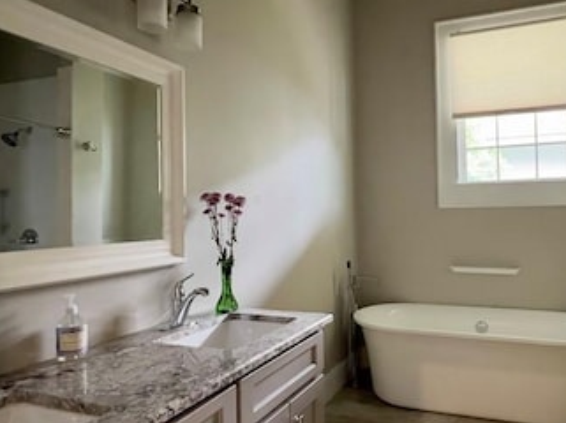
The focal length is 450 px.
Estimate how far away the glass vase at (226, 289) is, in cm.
176.4
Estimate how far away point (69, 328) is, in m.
1.244
